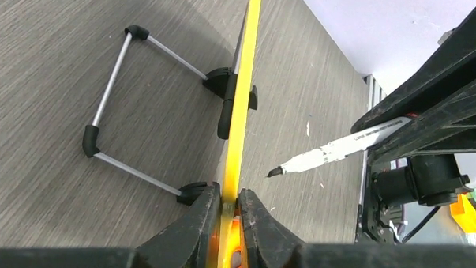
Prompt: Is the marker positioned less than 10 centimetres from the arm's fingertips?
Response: Yes.

